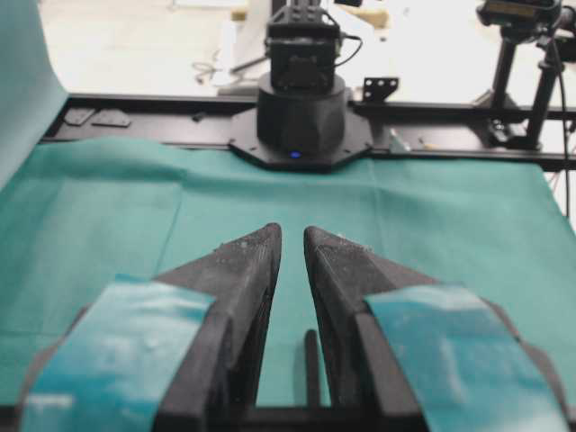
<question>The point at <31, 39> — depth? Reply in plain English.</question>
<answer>The depth is 80.4 centimetres.</answer>
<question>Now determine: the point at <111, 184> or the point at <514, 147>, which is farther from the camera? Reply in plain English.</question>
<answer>It would be the point at <514, 147>.</answer>
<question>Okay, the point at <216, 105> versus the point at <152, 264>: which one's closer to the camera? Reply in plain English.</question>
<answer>The nearer one is the point at <152, 264>.</answer>
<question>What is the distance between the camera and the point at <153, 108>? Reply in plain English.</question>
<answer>Maybe 92.5 centimetres.</answer>
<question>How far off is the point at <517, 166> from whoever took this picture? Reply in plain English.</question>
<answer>Roughly 82.9 centimetres.</answer>
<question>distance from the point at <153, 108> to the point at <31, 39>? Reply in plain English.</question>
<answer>They're about 20.4 centimetres apart.</answer>
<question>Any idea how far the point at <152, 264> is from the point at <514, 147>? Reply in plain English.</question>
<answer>It comes to 57.2 centimetres.</answer>
